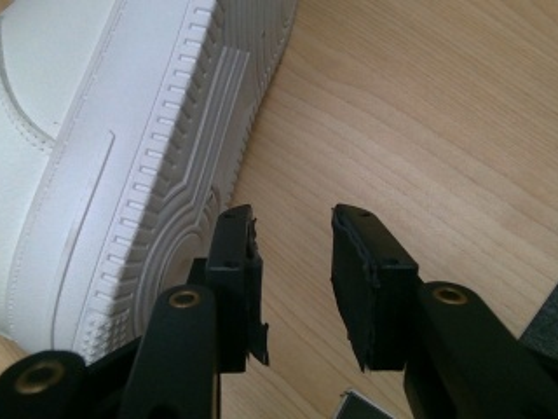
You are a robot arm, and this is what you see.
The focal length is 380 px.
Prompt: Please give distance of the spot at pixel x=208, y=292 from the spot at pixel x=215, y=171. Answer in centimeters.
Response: 8.1 cm

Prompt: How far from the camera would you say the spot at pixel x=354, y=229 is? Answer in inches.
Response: 3.6 in

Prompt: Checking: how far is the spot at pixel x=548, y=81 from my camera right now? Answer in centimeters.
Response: 20.2 cm

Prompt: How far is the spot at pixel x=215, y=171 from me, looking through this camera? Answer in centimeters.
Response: 14.6 cm

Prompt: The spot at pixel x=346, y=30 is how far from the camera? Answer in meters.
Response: 0.216 m

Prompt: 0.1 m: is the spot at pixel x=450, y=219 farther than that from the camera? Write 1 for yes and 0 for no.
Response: 1

